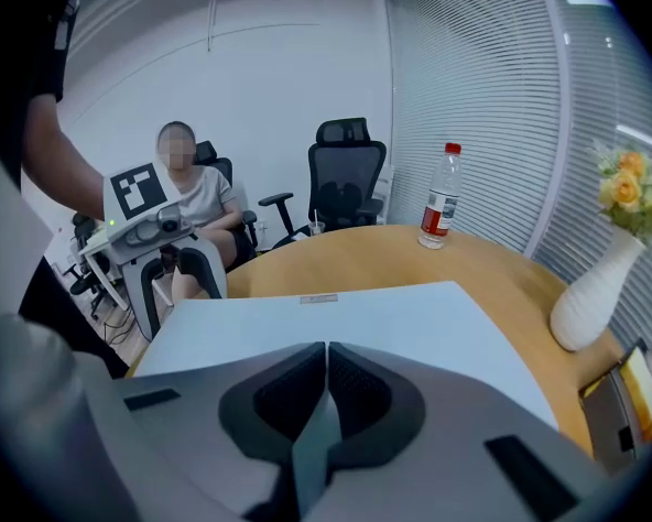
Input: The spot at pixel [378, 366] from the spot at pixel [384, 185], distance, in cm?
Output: 143.5 cm.
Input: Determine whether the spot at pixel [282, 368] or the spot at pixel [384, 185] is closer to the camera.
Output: The spot at pixel [282, 368].
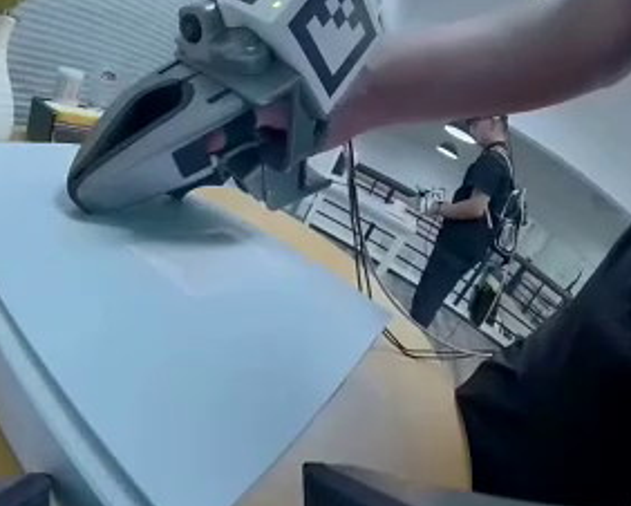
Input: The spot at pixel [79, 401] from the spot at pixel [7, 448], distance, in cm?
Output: 5.5 cm.
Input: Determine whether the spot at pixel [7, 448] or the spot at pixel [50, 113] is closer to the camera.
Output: The spot at pixel [7, 448].
